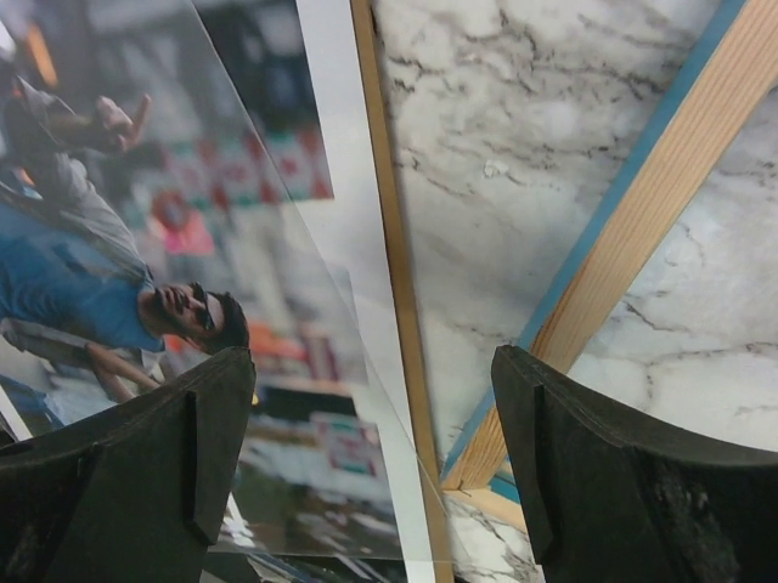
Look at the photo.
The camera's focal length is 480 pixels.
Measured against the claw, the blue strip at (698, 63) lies right.
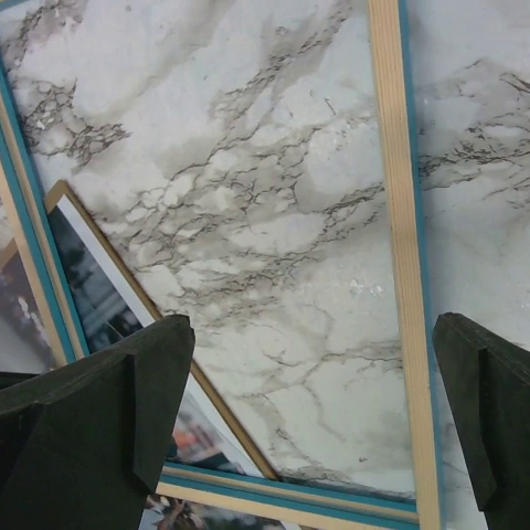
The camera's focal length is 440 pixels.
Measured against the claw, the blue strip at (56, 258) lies left.
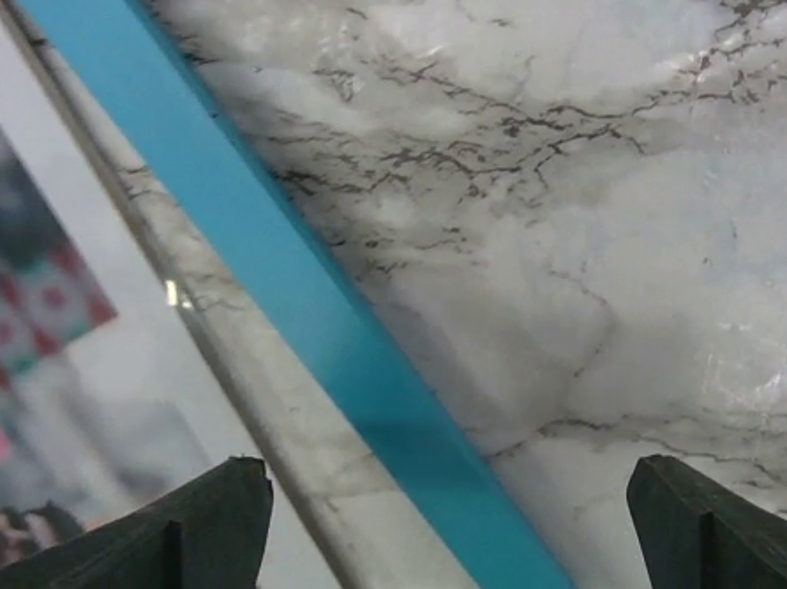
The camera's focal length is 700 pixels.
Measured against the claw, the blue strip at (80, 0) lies left.
